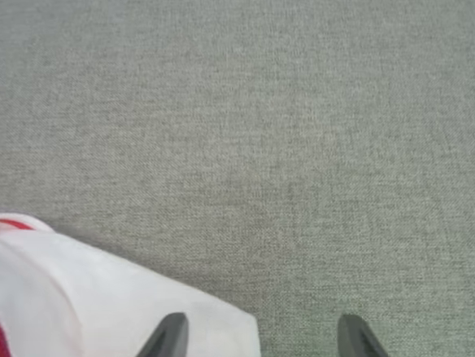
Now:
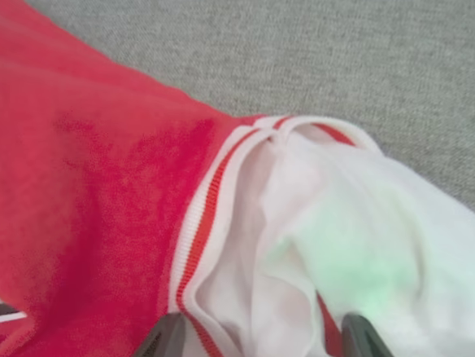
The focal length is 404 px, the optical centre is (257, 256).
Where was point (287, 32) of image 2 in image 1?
out of view
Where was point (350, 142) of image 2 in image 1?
[26, 224]
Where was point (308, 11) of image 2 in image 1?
[11, 120]
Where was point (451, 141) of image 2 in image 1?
[125, 201]
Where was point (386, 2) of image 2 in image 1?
[73, 101]
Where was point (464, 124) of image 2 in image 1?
[134, 186]
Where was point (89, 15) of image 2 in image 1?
out of view
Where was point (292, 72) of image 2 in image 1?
out of view
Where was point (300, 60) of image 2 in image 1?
[5, 161]
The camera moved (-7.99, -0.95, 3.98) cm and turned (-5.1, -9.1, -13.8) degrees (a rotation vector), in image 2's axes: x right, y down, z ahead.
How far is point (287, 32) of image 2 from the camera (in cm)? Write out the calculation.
Same point in image 1: out of view, so can't triangulate
Estimated depth ≈ 14.3 cm
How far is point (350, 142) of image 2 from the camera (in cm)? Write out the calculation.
Same point in image 1: (26, 224)
Lens distortion: small
Without the rotation = (26, 224) rotated by (5.1, 9.1, 13.8) degrees = (118, 147)
Disparity in x = 118 - 350 = -232 px
Pixels from centre = 118 - 257 = -139 px
Depth = (focal length × move right - pixels from centre × move ahead) / disparity = (404 × (-7.99) - (-139) × 3.98) / (-232) = (-3227.96 - (-553.22)) / (-232) = -2674.74 / (-232) = 11.5 cm
